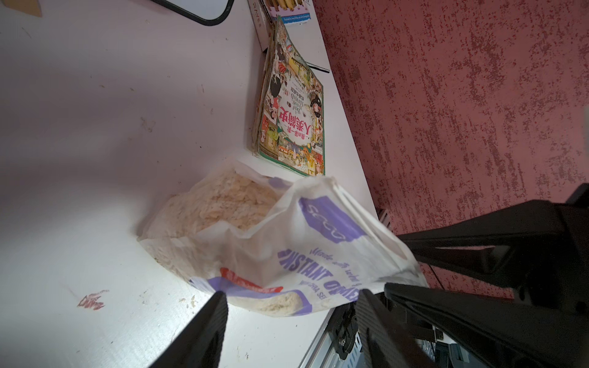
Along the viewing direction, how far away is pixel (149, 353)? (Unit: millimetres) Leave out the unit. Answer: 184
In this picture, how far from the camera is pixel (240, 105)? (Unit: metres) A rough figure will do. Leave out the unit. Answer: 0.31
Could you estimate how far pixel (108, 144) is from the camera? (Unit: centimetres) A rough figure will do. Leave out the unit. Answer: 19
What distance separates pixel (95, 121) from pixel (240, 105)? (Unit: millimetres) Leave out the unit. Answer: 167
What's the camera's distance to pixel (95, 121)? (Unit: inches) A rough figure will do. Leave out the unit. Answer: 7
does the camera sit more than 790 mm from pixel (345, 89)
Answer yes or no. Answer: No.
